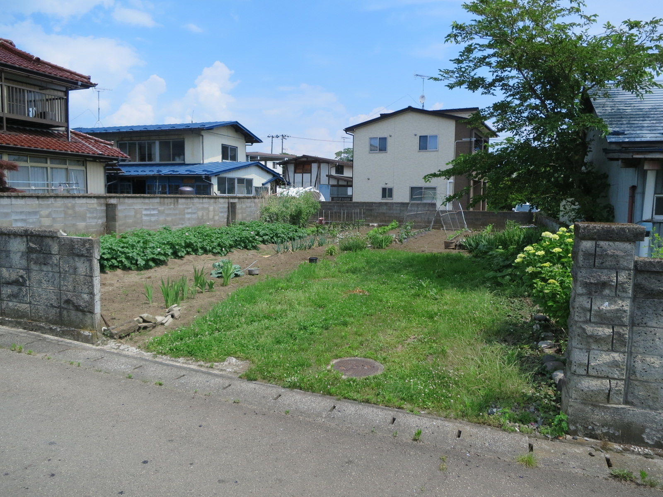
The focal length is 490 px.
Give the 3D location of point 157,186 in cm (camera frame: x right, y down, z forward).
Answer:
(-977, -345, 2752)

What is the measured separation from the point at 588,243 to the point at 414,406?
2.01 meters

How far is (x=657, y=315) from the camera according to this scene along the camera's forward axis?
365 centimetres

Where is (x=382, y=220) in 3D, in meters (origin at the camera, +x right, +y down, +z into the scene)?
(2.34, -1.30, 22.48)

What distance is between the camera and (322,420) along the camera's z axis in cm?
422

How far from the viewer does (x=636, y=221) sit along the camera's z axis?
8.59 m

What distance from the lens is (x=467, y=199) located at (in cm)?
2800

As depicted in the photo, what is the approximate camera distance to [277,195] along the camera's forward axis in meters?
20.0

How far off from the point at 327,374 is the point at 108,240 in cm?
734

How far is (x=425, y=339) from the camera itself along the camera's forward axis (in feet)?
19.6

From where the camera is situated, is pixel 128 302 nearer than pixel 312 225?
Yes

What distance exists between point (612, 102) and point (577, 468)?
939 cm

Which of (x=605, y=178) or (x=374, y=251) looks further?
(x=374, y=251)

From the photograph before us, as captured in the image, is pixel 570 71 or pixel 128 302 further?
pixel 570 71

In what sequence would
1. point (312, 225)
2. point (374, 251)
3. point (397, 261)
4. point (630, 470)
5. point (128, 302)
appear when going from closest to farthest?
point (630, 470) < point (128, 302) < point (397, 261) < point (374, 251) < point (312, 225)

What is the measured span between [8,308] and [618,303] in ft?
24.3

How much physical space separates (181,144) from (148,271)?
19.8 meters

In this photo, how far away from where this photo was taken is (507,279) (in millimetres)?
8414

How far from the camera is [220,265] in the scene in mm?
10328

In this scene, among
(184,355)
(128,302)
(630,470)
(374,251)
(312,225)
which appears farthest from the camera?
(312,225)

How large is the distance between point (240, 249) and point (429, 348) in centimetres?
898

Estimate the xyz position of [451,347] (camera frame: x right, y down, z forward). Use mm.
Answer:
(1378, 1135, 5637)

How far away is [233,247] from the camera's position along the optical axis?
13594 mm
